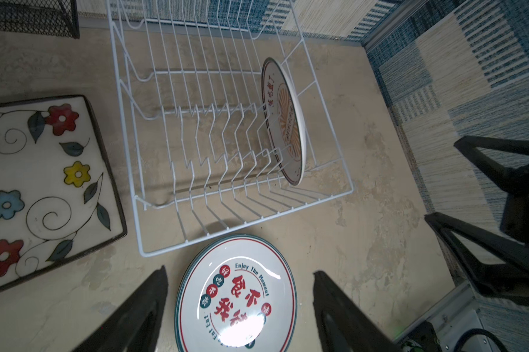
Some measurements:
Operator: On screen, must the square flowered plate at column 45, row 211 move down or up to reach the dish rack at column 194, row 119?
A) down
B) up
Robot: B
Operator: The round white plate at column 236, row 299 stays where it is. Does the square flowered plate at column 45, row 211 need to be moved left or right to reach it?
A) left
B) right
Robot: B
Operator: Considering the location of the round white plate at column 236, row 299, what displacement along the camera's left/right, up/down and forward/back would the dish rack at column 194, row 119 need to reach it?
A) right: 8.3 cm; up: 29.5 cm; back: 6.5 cm
B) left: 8.3 cm; up: 29.5 cm; back: 6.5 cm
C) left: 8.3 cm; down: 29.5 cm; back: 6.5 cm
D) right: 8.3 cm; down: 29.5 cm; back: 6.5 cm
Robot: D
Operator: What depth direction, closer to the camera or farther from it, takes the square flowered plate at column 45, row 211 to the dish rack at column 194, row 119?
A) closer
B) farther
Robot: B
